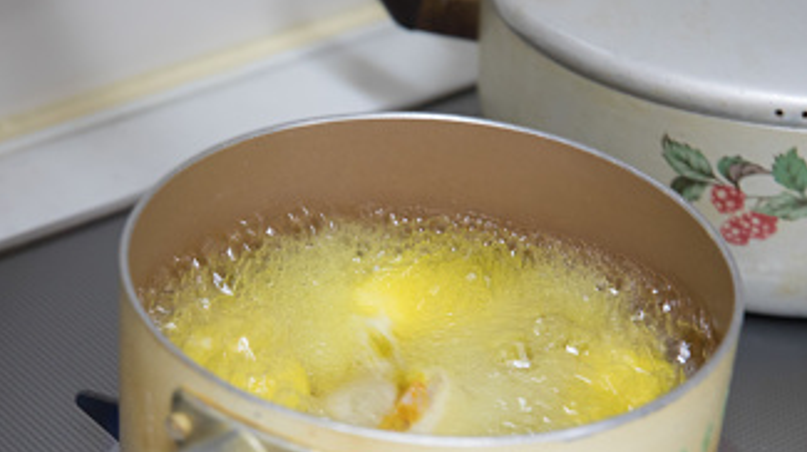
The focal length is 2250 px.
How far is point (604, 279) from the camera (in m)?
0.742
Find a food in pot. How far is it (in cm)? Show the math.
Position in the image: (430, 324)
Edges: (142, 299), (708, 348)
Size in pixels = √((708 − 142)² + (348 − 299)²) = 568 px
True size ≈ 18.2 cm
Depth = focal length × true size ÷ size in pixels = 2250 × 18.2 ÷ 568 = 72.1 cm
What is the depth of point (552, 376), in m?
0.693
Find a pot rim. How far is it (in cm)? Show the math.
Position in the image: (438, 440)
Edges: (120, 257), (736, 336)
Size in pixels = √((736 − 120)² + (336 − 257)²) = 621 px
True size ≈ 17.2 cm
Depth = focal length × true size ÷ size in pixels = 2250 × 17.2 ÷ 621 = 62.3 cm
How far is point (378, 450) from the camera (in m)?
0.582
